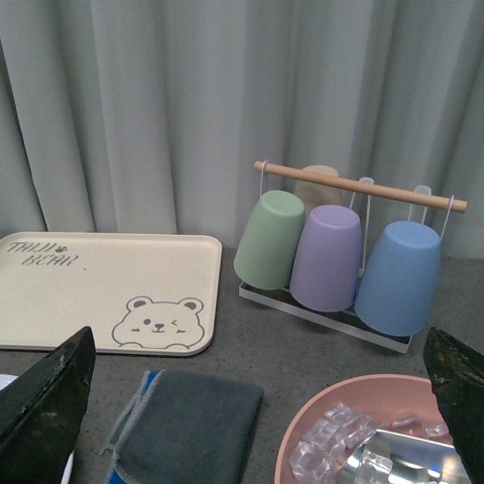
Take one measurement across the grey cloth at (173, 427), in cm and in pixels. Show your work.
Physical span ≈ 13.7 cm
Edges: (113, 427), (254, 427)
Span in the image = 254 - 113 = 141 px
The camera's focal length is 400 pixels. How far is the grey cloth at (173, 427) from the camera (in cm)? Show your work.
Depth = focal length * physical span / span in the image = 400 * 13.7 / 141 = 38.9 cm
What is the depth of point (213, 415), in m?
0.39
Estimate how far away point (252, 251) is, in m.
0.49
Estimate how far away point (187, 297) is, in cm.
57.7
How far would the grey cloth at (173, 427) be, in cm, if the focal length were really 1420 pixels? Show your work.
Depth = focal length * physical span / span in the image = 1420 * 13.7 / 141 = 138.0 cm
